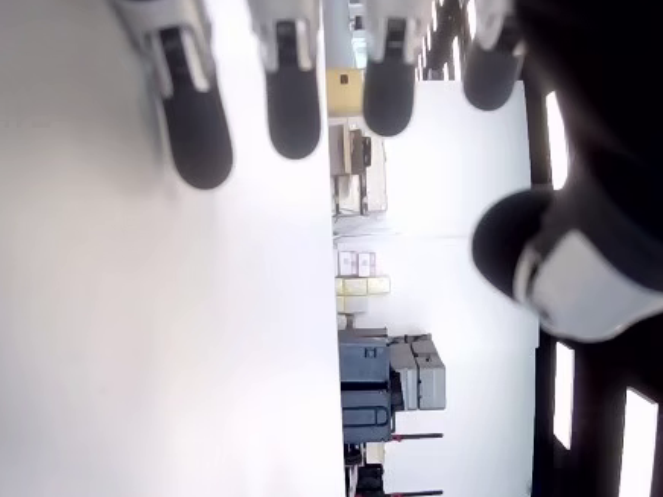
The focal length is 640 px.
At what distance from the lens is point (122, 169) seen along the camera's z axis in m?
0.10

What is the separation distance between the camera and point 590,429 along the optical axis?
11.437 feet

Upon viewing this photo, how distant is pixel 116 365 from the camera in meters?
0.09

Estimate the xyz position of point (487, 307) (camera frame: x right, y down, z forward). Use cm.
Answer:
(101.0, 38.0, 404.0)

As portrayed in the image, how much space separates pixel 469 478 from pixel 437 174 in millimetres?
2116

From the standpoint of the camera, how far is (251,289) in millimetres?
191

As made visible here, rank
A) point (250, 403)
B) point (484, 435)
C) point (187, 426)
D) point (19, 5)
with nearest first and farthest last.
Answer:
point (19, 5) < point (187, 426) < point (250, 403) < point (484, 435)

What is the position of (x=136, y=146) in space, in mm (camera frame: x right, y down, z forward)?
(-33, -18, 104)

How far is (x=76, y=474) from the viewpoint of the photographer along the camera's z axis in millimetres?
77

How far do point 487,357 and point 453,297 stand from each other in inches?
18.50

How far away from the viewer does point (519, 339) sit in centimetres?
402.1

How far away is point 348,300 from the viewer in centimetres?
417.3

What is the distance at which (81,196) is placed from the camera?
0.277 ft

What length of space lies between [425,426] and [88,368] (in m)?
4.34

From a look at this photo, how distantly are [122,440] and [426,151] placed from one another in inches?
157.34

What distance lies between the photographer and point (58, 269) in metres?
0.08

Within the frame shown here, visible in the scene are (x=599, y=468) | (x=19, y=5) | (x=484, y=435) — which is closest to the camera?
(x=19, y=5)

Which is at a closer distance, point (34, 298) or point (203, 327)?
point (34, 298)

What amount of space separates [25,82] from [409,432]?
4.38m

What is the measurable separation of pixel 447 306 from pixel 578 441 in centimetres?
122.7

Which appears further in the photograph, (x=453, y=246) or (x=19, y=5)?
(x=453, y=246)

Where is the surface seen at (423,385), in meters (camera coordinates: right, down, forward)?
(0.529, 0.788, 3.596)

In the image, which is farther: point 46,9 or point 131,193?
point 131,193
